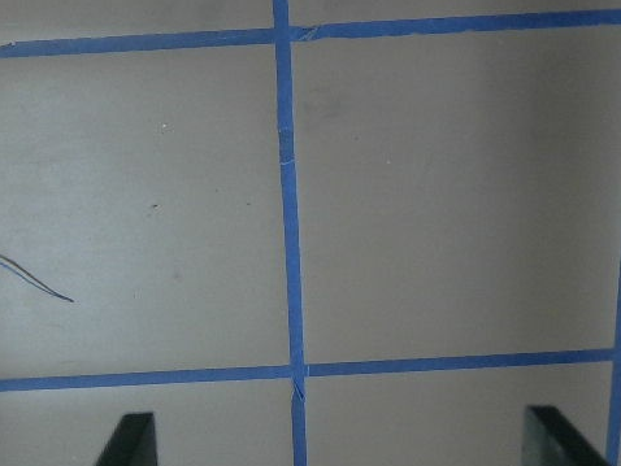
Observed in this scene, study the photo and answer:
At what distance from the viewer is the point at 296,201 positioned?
42.1 cm

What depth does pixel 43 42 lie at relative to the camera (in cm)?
38.6

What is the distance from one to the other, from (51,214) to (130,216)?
2.17 inches

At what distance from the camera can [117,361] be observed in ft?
1.47

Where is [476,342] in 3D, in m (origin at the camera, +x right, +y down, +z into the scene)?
(0.122, 0.080, 0.454)

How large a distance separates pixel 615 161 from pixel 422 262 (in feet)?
0.49

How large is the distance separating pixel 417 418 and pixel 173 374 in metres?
0.19

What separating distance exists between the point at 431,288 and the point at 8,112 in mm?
318

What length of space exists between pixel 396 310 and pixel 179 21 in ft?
0.82

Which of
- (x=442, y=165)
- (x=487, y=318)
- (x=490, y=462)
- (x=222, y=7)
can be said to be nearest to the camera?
(x=222, y=7)

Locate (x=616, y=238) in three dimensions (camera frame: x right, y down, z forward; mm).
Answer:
(217, 3, 437)

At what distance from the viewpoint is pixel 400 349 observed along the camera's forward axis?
45.3 centimetres

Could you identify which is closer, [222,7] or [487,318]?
[222,7]

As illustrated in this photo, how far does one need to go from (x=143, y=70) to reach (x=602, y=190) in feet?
1.07

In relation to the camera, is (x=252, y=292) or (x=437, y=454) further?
(x=437, y=454)

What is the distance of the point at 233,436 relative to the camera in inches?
18.37

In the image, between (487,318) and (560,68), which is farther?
(487,318)

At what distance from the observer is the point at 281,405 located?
1.513 ft

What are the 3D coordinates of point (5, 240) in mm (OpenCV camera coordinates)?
(-215, 6, 420)

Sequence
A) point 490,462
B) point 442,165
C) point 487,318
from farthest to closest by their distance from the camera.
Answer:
point 490,462
point 487,318
point 442,165

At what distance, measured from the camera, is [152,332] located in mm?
442

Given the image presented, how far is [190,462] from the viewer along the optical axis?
47.1cm

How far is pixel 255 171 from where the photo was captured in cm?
41.4
